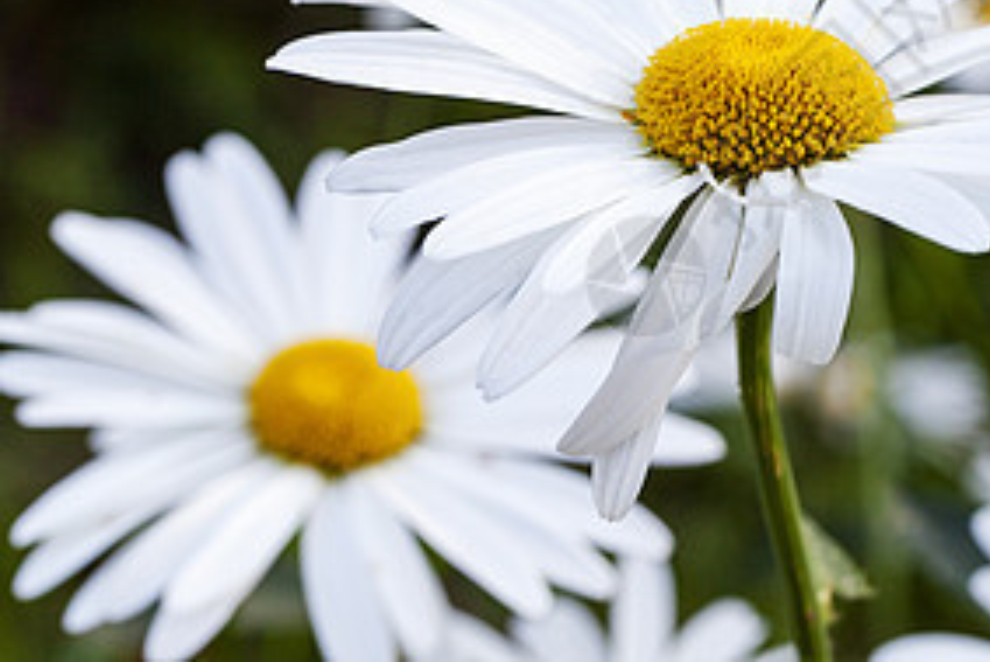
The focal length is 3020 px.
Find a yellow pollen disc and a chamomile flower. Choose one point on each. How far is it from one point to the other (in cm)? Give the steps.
Yellow pollen disc: pixel (757, 99), depth ≈ 22.2 cm
Chamomile flower: pixel (725, 141), depth ≈ 22.6 cm
Offset across the image ≈ 0.4 cm
Depth offset = 22.6 − 22.2 = 0.4 cm
Straight-line distance = √(offset across the image² + depth offset²) = √(0.4² + 0.4²) = 0.6 cm
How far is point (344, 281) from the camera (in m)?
0.288
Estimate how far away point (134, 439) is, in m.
0.271
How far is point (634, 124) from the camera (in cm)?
22.9
